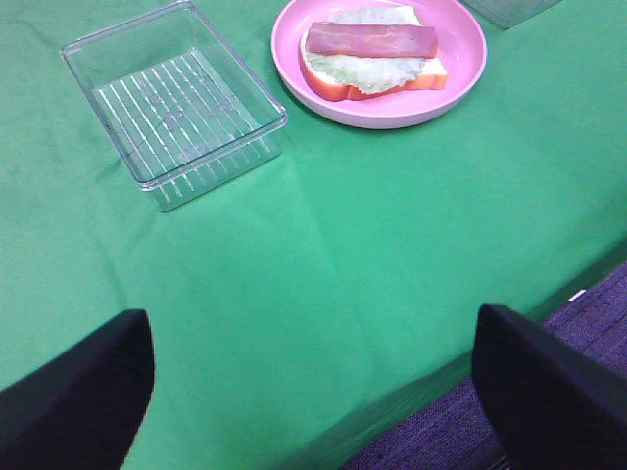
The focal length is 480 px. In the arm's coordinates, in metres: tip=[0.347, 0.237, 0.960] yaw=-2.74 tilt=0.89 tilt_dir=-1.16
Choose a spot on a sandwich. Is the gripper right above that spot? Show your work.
Sandwich: at (366, 53)
Where the gripper would land: (303, 437)
Gap right in the image ≈ 0.056 m
Gap up in the image ≈ 0.337 m
Image right, in the arm's axes = (cos(yaw), sin(yaw)) = (cos(-2.74), sin(-2.74)) = (-0.920, -0.391)
Image up, in the arm's axes = (-sin(yaw), cos(yaw)) = (0.391, -0.920)
Move = gap right · image right + gap up · image up = 0.056 · (-0.920, -0.391) + 0.337 · (0.391, -0.920) = (0.080, -0.332) m
Goal = tip + move = (0.347, 0.237) + (0.080, -0.332) = (0.427, -0.095) m
Length of the move = √(0.080² + (-0.332)²) = 0.342 m
Lined up (within 0.02 m)? 0.342 ≥ 0.02, so no
